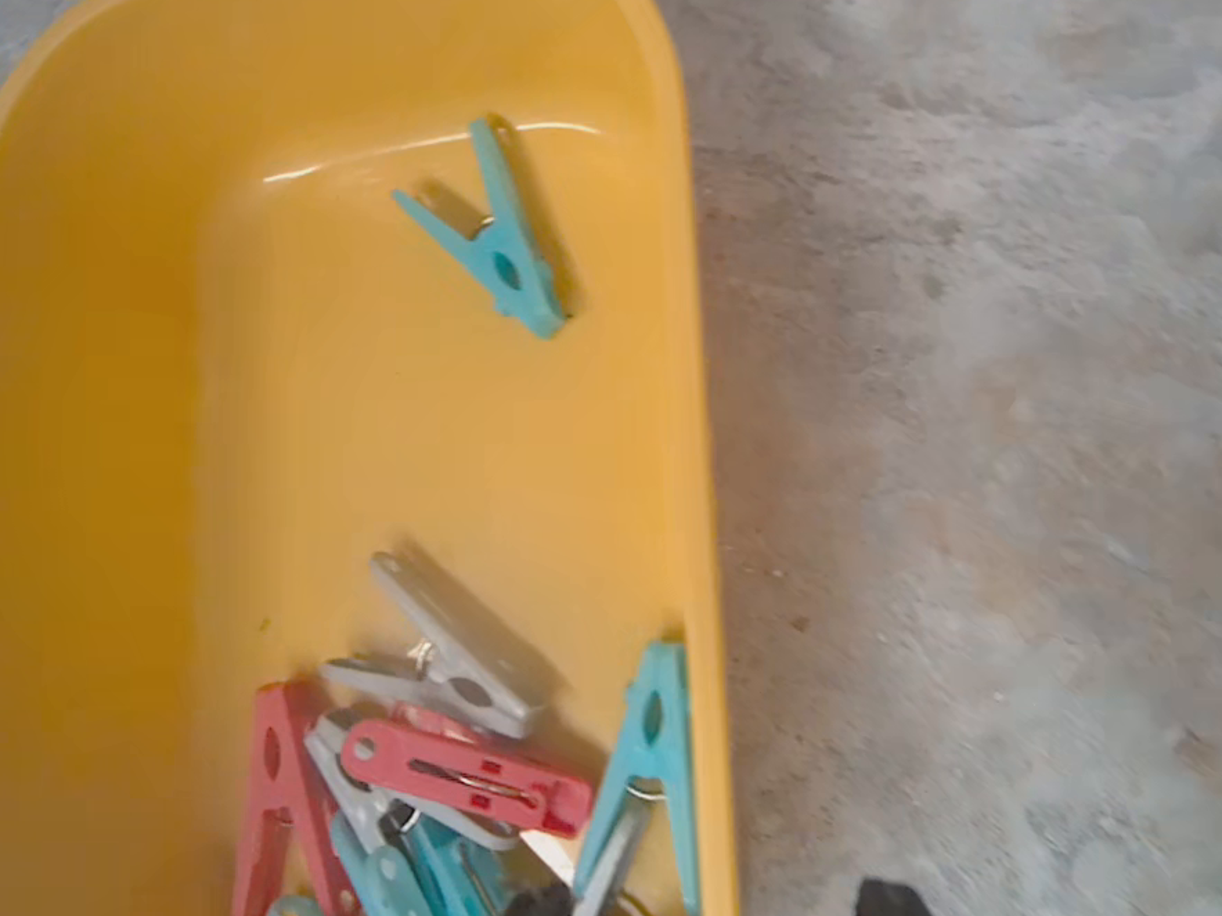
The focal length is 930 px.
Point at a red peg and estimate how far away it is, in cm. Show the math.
Position in the image: (496, 785)
Endpoints: (343, 743), (590, 812)
Size in the image = √((590 − 343)² + (812 − 743)²) = 256 px
Actual size ≈ 5.7 cm
Depth = focal length × actual size ÷ size in the image = 930 × 5.7 ÷ 256 = 20.7 cm
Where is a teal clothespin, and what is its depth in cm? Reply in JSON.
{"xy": [496, 255], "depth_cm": 23.7}
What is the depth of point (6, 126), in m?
0.208
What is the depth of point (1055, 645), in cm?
20.9
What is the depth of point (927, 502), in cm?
21.9
